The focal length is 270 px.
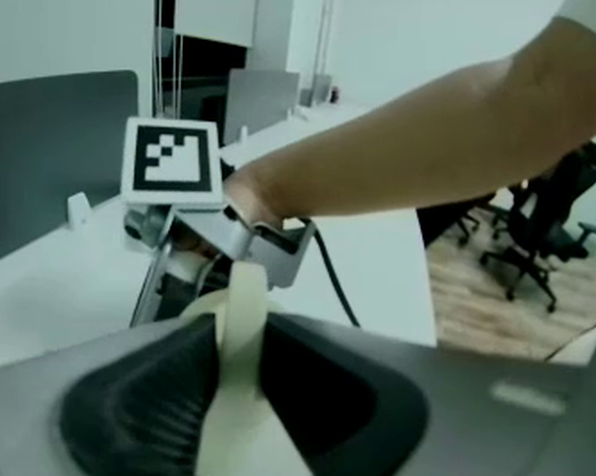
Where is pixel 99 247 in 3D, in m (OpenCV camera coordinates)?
(-0.299, 0.027, 0.345)

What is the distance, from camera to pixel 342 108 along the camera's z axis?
2.08 m

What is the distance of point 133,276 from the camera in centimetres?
33.0

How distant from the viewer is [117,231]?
0.39m

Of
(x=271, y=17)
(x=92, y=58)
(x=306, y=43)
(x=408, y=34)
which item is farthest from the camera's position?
(x=408, y=34)

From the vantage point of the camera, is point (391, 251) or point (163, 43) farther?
point (163, 43)

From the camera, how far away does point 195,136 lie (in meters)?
0.16

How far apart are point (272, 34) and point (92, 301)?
1471mm

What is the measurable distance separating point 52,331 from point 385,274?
48.2 centimetres

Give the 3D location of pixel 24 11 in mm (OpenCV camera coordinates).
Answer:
(-465, -393, 210)

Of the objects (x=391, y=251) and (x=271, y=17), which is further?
(x=271, y=17)

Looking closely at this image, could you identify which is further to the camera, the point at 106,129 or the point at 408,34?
the point at 408,34

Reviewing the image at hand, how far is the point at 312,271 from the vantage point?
437 mm

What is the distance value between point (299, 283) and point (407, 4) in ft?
9.01

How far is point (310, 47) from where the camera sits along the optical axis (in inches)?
69.32

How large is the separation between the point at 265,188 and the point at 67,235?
0.37 m

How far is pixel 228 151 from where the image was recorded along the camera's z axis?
78.6cm

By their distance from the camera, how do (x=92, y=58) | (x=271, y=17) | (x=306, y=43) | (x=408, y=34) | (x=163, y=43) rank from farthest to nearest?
(x=408, y=34) > (x=306, y=43) > (x=271, y=17) > (x=163, y=43) > (x=92, y=58)

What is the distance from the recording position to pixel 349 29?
6.844 ft

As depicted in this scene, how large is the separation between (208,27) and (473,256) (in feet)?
7.51

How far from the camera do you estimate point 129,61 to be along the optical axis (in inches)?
20.02

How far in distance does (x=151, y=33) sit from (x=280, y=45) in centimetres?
87.3

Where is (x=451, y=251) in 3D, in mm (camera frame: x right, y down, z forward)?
(1158, 127, 2039)
